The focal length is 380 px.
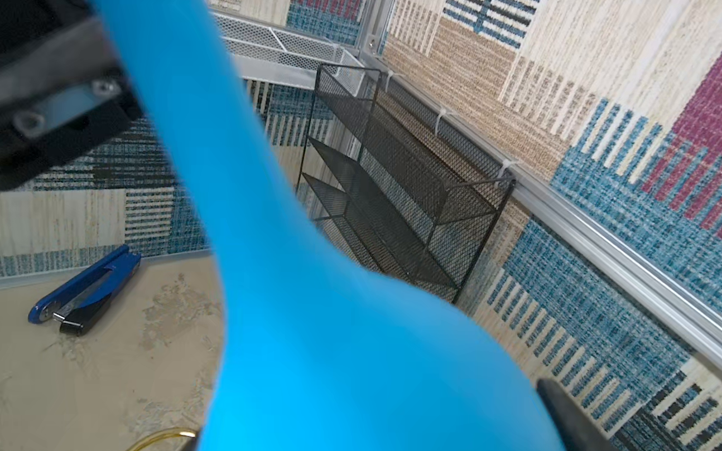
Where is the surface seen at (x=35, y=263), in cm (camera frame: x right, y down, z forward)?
(-51.6, 5.4, 67.0)

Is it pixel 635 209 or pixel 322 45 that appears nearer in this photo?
pixel 635 209

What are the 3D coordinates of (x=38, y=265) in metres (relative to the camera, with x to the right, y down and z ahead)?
(-0.516, 0.057, 0.674)

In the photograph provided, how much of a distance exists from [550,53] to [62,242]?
2.579ft

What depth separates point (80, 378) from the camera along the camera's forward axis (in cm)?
52.6

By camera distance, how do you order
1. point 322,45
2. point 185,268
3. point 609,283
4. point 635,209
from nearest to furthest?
point 635,209 < point 609,283 < point 322,45 < point 185,268

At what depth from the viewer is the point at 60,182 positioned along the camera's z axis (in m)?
0.612

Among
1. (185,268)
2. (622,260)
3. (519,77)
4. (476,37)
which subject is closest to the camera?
(622,260)

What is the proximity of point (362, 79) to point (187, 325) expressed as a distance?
1.517ft

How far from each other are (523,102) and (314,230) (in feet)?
1.600

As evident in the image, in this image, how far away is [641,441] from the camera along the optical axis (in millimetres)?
413

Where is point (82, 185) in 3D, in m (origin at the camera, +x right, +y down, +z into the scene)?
(-0.427, -0.061, 0.629)

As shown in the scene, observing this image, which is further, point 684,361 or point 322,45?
point 322,45

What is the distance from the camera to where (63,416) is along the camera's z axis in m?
0.491

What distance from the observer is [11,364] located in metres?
0.519

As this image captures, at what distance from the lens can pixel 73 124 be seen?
0.447 ft

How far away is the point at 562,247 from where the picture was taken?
0.458 metres

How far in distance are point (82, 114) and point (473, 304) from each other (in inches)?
21.61

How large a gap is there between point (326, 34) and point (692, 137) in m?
0.569

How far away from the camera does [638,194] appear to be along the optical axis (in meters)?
0.375

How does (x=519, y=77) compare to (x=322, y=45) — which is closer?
(x=519, y=77)

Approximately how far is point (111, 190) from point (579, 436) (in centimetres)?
73.5

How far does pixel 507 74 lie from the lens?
481 millimetres
